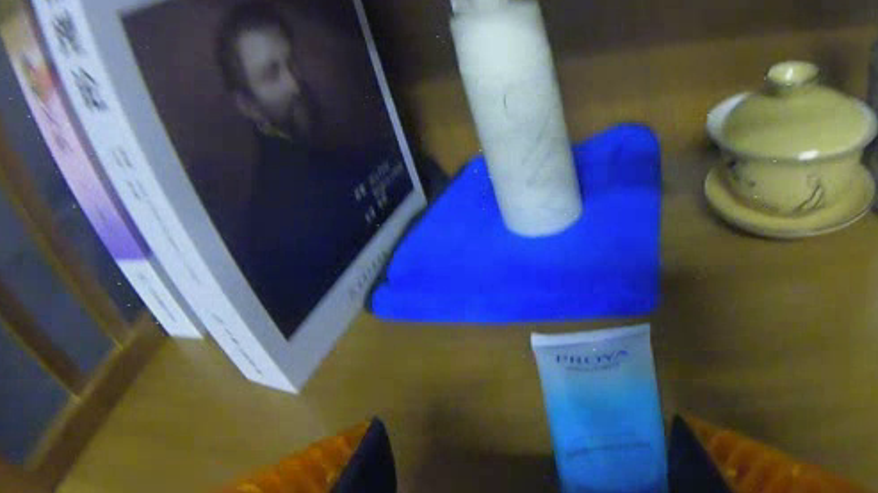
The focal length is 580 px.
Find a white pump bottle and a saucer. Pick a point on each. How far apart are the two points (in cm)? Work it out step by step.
White pump bottle: at (495, 20), depth: about 23.9 cm
Saucer: at (772, 225), depth: about 25.9 cm
Offset across the image: about 16.4 cm
Depth offset = 25.9 - 23.9 = 2.0 cm
Distance = sqrt(offset across the image^2 + depth offset^2) = sqrt(16.4^2 + 2.0^2) = 16.5 cm
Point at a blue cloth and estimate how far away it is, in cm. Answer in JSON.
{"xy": [472, 274], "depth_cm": 26.5}
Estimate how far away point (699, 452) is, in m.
0.121
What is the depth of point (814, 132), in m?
0.235
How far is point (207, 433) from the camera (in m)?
0.216
